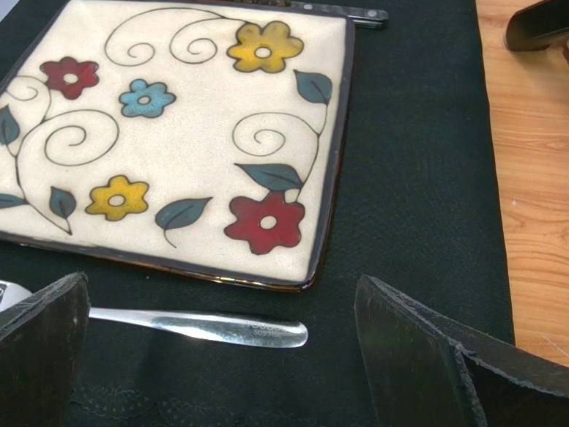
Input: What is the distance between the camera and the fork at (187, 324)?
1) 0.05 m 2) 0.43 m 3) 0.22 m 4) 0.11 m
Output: 3
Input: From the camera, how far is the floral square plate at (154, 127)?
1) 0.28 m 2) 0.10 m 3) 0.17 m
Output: 1
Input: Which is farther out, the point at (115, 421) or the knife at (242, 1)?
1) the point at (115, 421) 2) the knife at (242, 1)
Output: 2
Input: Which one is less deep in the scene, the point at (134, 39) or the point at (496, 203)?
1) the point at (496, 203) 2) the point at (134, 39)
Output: 1
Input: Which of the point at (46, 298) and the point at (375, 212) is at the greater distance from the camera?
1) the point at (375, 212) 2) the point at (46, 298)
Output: 1
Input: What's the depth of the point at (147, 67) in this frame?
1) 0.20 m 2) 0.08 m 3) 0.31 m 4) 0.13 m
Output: 3
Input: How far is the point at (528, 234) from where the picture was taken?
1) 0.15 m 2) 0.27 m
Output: 2
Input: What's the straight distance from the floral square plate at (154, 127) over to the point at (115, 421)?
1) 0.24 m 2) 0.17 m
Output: 2
